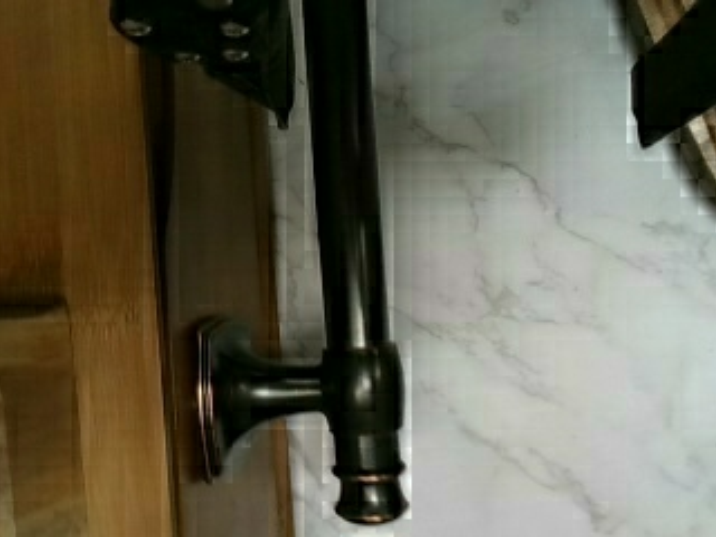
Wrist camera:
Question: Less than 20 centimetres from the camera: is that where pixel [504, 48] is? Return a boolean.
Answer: False

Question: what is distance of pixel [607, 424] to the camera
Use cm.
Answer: 29.1 centimetres.

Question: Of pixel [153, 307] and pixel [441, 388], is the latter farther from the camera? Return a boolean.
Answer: True

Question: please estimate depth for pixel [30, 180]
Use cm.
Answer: 19.3 centimetres.

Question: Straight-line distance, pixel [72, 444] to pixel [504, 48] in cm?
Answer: 22.7 centimetres.

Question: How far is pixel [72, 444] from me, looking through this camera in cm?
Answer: 18.7 centimetres.

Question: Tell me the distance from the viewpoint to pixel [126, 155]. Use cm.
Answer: 18.8 centimetres.

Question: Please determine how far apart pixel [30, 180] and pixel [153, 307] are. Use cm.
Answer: 5.2 centimetres.

